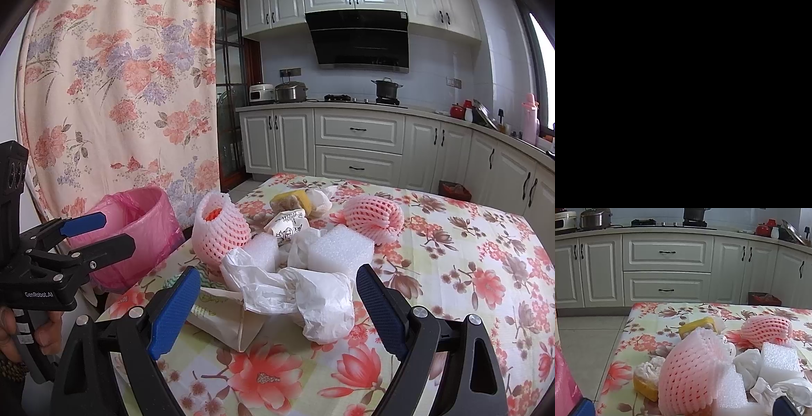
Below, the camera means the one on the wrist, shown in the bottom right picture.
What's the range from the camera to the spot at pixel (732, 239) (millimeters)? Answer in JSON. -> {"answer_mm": 1679}
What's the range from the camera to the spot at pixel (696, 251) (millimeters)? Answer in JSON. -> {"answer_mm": 1707}
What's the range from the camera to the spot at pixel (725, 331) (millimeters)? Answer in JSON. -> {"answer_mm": 475}
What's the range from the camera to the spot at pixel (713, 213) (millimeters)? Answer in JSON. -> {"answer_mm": 2056}
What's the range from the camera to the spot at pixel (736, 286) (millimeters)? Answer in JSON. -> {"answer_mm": 1842}
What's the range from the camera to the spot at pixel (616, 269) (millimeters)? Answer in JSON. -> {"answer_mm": 1714}
